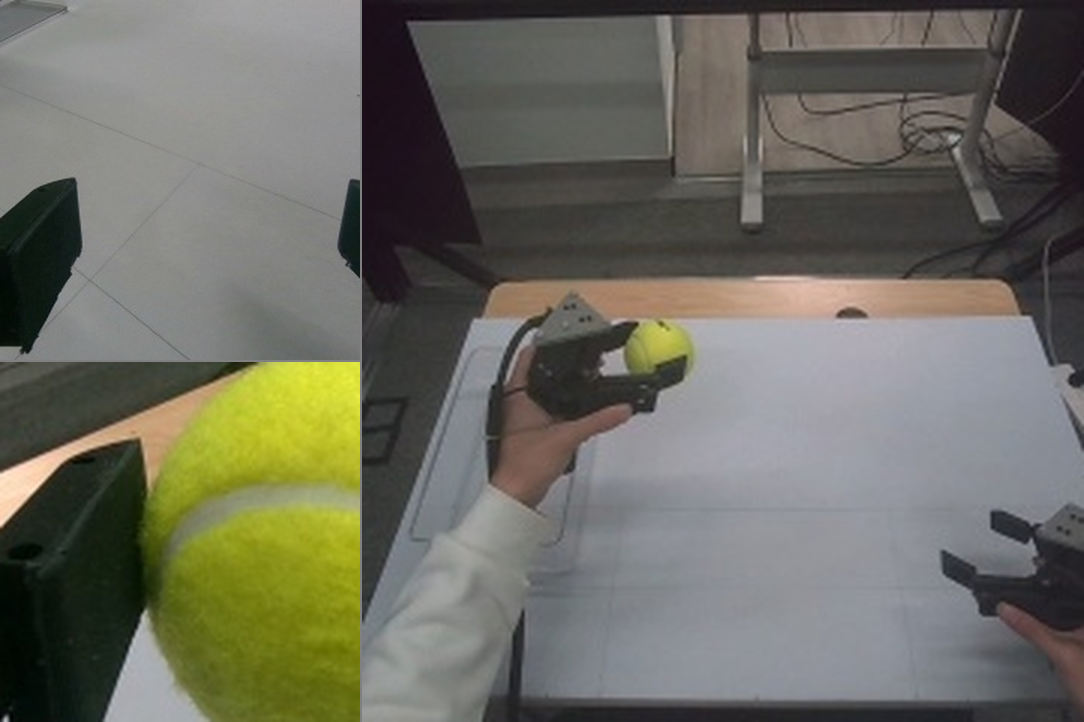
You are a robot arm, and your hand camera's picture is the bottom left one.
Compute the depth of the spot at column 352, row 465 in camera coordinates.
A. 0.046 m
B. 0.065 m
B
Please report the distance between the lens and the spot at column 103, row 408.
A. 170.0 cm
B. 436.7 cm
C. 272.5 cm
A
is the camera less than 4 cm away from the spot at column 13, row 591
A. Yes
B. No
B
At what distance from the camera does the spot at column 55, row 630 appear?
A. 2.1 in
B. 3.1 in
B
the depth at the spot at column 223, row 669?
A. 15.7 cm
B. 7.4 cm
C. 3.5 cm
B
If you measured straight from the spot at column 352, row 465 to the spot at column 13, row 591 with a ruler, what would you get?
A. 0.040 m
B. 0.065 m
A
